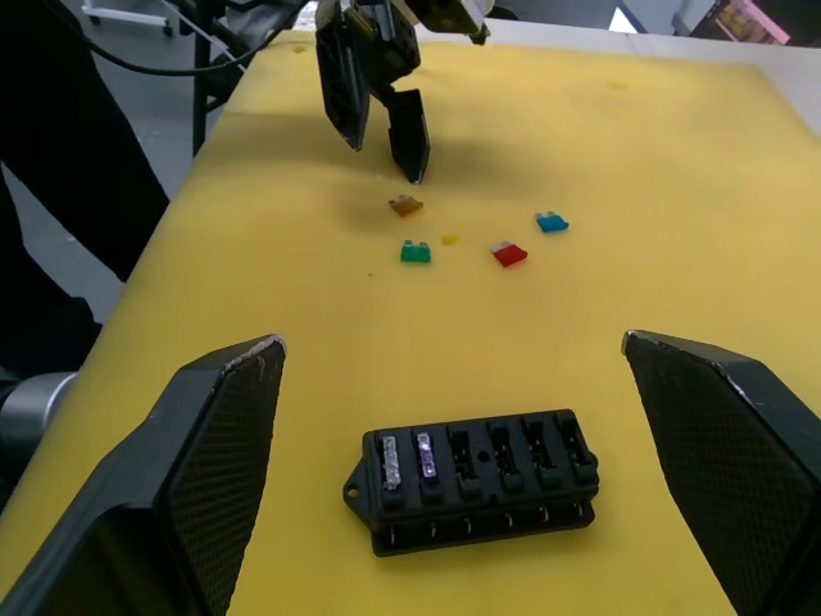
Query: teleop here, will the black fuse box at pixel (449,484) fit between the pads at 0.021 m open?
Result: No
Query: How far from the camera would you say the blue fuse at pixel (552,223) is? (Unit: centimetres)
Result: 34.5 cm
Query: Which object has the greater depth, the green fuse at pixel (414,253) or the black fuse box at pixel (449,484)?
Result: The green fuse
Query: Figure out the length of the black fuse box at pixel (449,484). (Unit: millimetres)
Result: 105 mm
